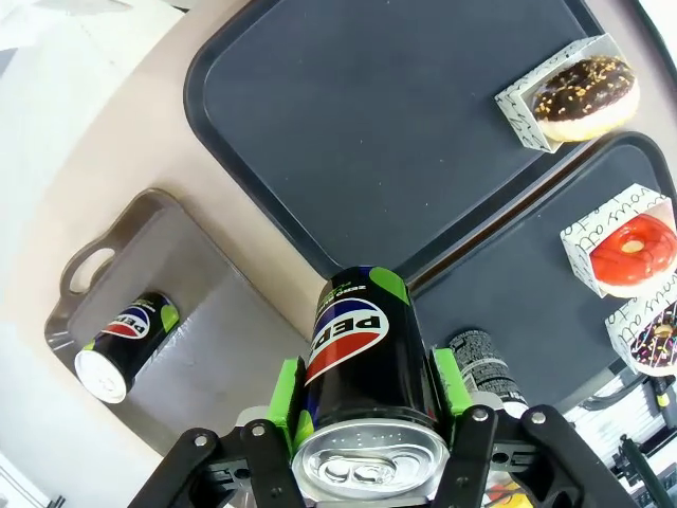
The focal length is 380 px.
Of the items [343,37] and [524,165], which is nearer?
[343,37]

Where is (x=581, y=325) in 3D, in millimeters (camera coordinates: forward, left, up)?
(352, -262, -71)

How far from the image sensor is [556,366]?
37.2cm

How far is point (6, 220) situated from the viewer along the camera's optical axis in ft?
1.109

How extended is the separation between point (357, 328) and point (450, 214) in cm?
20.7

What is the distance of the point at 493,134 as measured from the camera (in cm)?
28.8

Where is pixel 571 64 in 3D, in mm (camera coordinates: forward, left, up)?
(222, -174, 145)

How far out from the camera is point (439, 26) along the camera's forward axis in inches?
10.13

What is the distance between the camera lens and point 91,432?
461mm

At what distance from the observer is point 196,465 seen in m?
0.087

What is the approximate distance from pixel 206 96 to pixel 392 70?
0.153 metres

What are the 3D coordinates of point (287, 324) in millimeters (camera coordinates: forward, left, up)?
(361, 49, -62)

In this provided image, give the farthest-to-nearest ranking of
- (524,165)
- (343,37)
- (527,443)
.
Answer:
(524,165) → (343,37) → (527,443)

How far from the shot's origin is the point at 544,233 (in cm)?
31.7

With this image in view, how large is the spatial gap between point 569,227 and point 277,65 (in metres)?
0.294

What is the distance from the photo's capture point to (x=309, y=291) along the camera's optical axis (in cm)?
35.0

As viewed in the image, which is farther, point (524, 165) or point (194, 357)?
point (194, 357)

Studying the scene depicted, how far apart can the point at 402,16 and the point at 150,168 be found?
25.2 centimetres

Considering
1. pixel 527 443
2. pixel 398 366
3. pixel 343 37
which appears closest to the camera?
pixel 527 443

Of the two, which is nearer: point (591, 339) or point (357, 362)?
point (357, 362)

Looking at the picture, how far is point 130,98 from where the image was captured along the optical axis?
289 mm

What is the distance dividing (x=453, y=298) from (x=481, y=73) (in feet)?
0.660

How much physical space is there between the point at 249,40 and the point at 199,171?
0.120 meters
